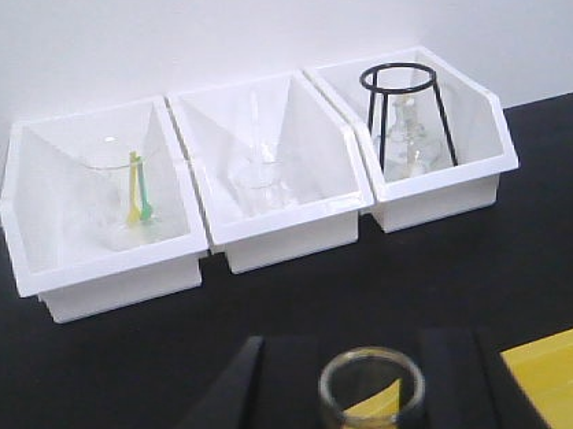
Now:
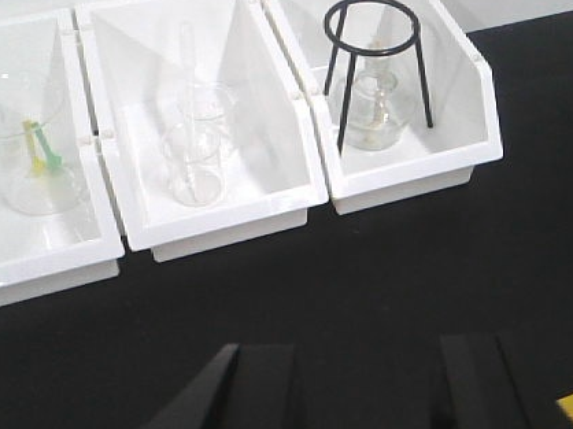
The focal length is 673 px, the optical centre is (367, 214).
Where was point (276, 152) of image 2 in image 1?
[328, 188]
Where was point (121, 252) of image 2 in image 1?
[205, 247]
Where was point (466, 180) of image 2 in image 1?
[493, 200]
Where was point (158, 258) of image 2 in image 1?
[234, 269]
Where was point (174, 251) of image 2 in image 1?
[248, 259]
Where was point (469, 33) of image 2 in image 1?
hidden
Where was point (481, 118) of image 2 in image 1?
[497, 138]
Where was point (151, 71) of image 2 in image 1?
[223, 147]
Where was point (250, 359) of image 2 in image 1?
on the gripper
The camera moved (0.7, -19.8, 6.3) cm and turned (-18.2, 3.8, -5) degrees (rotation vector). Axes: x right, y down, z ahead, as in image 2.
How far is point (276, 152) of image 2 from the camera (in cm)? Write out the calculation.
Match in image 1: (328, 188)
Lens distortion: small
Without the rotation = (328, 188) rotated by (18.2, -3.8, 5) degrees = (291, -43)
Shift in y = -43 − 152 = -195 px
Pixels from centre = -43 − 214 = -257 px
Depth = (focal length × move down − pixels from centre × move ahead) ÷ shift = (673 × (-19.8) − (-257) × 6.3) ÷ (-195) = (-13325.4 − (-1619.1)) ÷ (-195) = -11706.3 ÷ (-195) = 60.0 cm
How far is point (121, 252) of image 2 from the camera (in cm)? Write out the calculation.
Match in image 1: (205, 247)
Lens distortion: small
Without the rotation = (205, 247) rotated by (18.2, -3.8, 5) degrees = (156, 10)
Shift in y = 10 − 252 = -242 px
Pixels from centre = 10 − 214 = -204 px
Depth = (focal length × move down − pixels from centre × move ahead) ÷ shift = (673 × (-19.8) − (-204) × 6.3) ÷ (-242) = (-13325.4 − (-1285.2)) ÷ (-242) = -12040.2 ÷ (-242) = 49.8 cm
